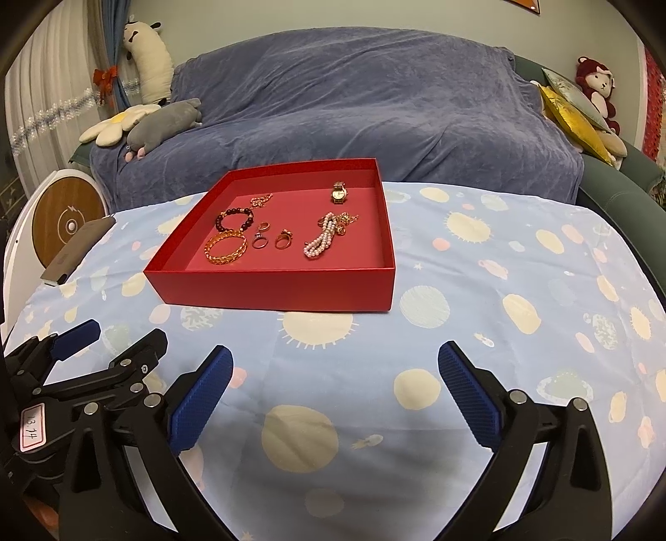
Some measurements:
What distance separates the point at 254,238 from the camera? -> ~12.3 inches
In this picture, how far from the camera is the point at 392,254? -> ~7.6 inches
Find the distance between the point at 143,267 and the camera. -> ~11.3 inches
